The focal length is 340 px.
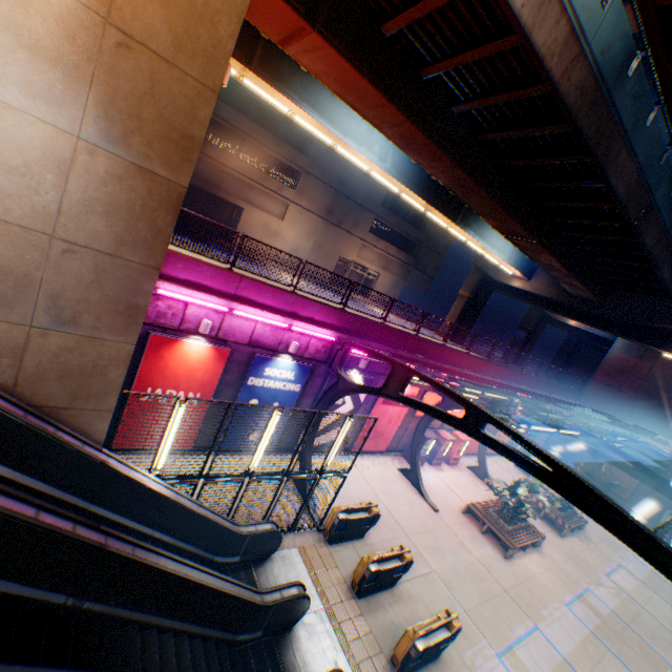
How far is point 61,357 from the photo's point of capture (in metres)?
5.80

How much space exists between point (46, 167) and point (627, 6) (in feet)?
102

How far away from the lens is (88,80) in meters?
4.58

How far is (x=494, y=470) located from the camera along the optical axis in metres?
24.4

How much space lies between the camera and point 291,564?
1042 cm

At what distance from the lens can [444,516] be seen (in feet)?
53.9

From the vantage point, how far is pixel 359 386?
12.2 metres

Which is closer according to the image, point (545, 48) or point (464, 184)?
point (545, 48)

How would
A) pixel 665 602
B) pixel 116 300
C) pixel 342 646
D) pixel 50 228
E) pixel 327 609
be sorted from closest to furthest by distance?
1. pixel 50 228
2. pixel 116 300
3. pixel 342 646
4. pixel 327 609
5. pixel 665 602

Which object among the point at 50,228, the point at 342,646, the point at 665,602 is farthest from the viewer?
the point at 665,602

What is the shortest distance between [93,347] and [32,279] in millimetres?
1384

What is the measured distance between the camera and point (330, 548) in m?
11.6

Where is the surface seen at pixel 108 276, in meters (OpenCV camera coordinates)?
(-3.82, -1.00, 5.64)

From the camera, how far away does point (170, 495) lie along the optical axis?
298 inches

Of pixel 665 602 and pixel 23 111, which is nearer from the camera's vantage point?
pixel 23 111

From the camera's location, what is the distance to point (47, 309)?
542cm

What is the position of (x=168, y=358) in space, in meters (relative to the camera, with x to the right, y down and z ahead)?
(-5.43, 0.73, 10.90)

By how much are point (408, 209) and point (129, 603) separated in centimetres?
4082

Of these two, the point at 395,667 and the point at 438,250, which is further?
the point at 438,250

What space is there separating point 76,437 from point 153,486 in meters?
1.89

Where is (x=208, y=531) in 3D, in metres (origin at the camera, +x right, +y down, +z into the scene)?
(-3.25, 4.99, 8.57)

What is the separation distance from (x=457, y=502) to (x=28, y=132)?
2087cm

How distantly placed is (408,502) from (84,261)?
16.1 metres
